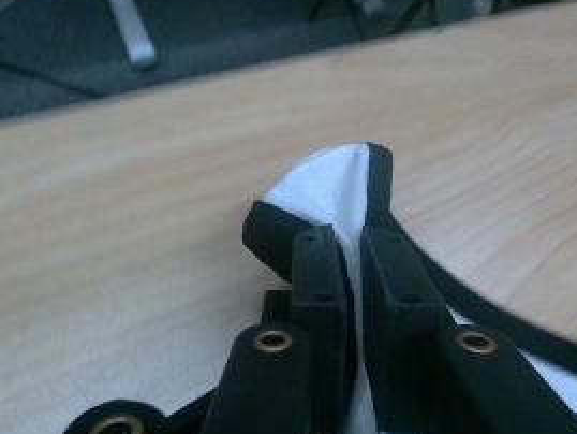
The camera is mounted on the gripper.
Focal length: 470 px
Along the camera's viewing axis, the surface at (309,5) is 150.3 cm out.
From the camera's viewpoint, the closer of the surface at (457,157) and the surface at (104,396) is the surface at (104,396).
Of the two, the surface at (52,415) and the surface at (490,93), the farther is the surface at (490,93).
